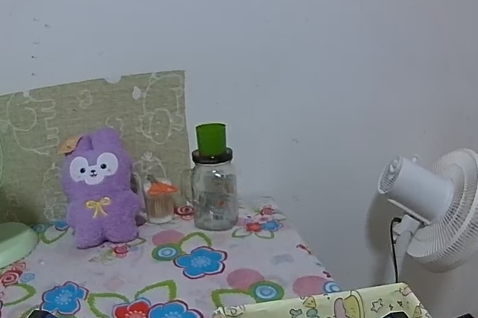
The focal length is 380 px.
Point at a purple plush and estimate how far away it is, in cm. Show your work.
Location: (99, 189)
Opposite edges: (64, 193), (133, 182)
Size in pixels = √((133 − 64)² + (193 − 182)²) = 70 px
Real size ≈ 13.1 cm
Distance = focal length × real size ÷ size in pixels = 380 × 13.1 ÷ 70 = 71.1 cm
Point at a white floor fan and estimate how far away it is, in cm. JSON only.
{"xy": [448, 204], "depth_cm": 70.2}
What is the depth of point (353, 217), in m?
0.918
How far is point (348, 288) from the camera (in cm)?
101.3
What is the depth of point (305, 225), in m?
0.900
